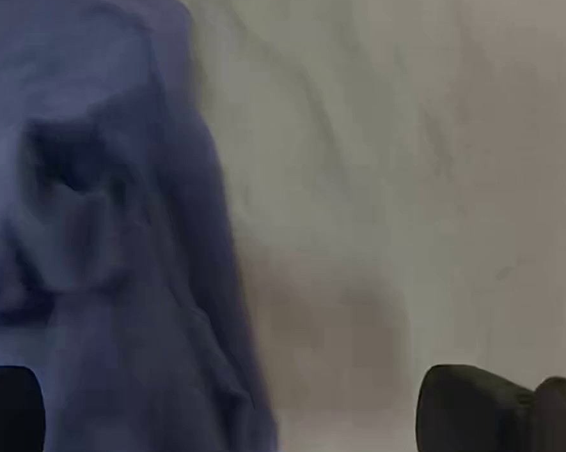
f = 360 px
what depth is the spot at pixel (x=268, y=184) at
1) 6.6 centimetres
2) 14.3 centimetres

2

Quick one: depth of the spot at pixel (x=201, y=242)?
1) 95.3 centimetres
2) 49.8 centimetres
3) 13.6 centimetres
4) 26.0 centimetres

3

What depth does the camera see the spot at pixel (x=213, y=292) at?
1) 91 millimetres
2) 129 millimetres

2

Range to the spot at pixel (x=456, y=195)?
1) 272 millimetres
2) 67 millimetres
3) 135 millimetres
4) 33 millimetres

3

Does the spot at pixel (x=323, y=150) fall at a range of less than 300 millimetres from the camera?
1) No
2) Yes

2

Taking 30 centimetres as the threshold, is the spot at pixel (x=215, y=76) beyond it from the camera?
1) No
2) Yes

1

